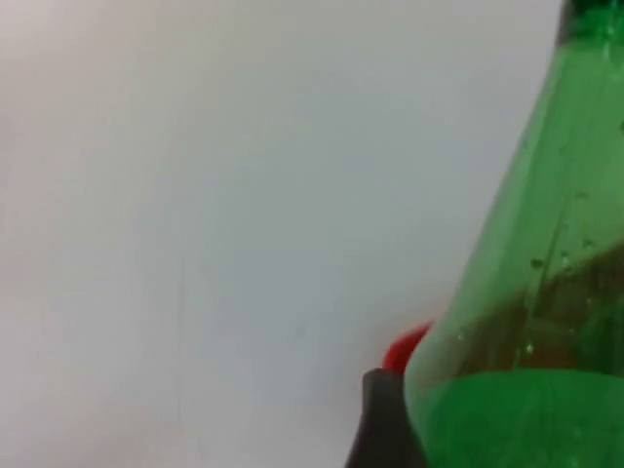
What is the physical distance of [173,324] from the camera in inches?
16.31

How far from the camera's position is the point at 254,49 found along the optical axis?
0.52 metres

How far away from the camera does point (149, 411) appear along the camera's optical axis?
1.275 ft

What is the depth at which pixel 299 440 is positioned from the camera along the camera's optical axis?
38.8cm

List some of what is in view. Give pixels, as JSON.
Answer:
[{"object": "green bottle wall", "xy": [527, 322]}]

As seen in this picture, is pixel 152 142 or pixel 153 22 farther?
pixel 153 22

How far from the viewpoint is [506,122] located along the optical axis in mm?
510

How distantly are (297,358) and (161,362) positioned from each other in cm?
9.2

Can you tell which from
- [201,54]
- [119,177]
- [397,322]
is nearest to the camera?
[397,322]

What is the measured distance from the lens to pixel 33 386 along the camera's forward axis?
0.39 m

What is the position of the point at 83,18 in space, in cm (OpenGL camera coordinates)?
(-19.7, 20.2, -52.0)

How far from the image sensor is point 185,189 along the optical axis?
0.46m

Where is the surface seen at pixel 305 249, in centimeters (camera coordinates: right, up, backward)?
(-0.4, 0.2, -44.6)

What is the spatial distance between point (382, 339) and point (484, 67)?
0.27 meters

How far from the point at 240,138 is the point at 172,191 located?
0.235 feet

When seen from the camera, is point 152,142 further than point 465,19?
No

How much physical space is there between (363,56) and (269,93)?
93 mm

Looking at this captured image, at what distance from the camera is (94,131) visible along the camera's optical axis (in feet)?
1.56
